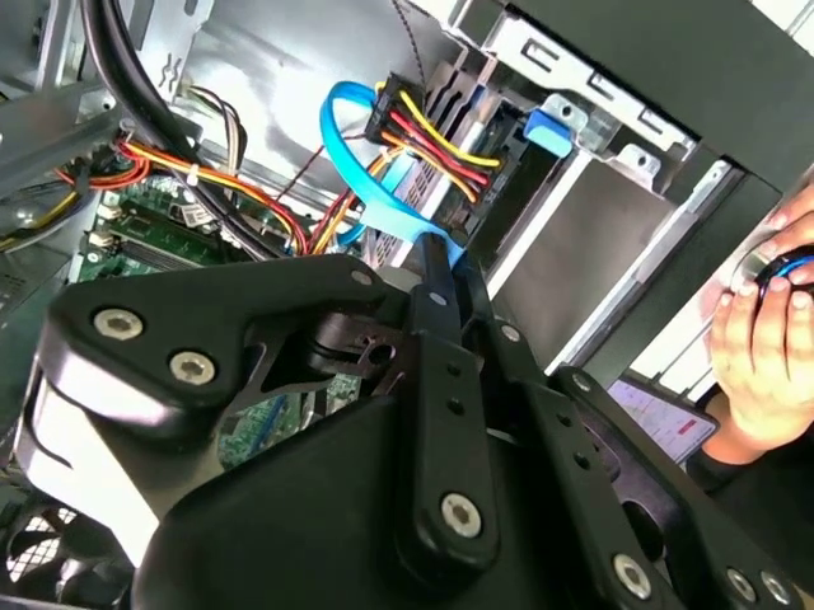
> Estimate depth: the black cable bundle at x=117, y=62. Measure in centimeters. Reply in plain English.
It's about 18.1 centimetres away.
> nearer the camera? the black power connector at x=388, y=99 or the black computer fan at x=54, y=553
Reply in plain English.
the black power connector
